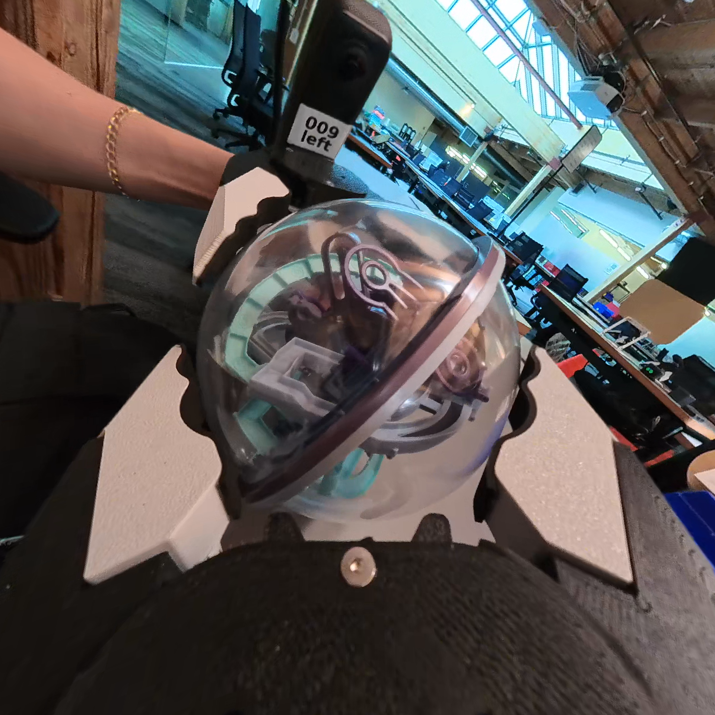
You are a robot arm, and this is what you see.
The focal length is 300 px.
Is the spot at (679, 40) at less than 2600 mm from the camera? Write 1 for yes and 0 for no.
0
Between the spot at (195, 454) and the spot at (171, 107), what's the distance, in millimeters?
3847 mm
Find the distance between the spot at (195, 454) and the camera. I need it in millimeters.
73 mm
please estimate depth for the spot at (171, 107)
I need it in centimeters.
270.5 cm
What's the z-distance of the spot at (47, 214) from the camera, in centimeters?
28.3 cm
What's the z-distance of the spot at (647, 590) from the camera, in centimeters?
5.1 cm
